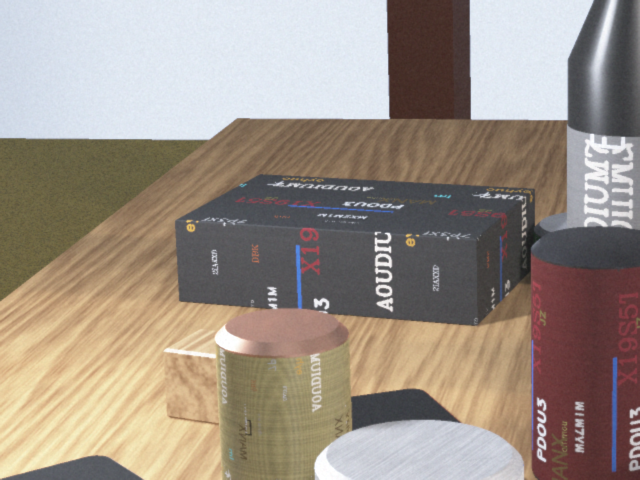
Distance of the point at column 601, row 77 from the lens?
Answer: 0.953 meters
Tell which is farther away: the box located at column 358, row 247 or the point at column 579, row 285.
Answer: The box located at column 358, row 247
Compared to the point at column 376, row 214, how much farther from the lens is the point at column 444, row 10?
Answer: 2.283 meters
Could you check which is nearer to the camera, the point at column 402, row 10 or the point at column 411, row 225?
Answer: The point at column 411, row 225
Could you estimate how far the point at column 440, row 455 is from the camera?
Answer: 0.626 meters
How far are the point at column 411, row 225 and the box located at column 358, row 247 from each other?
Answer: 0.038 meters
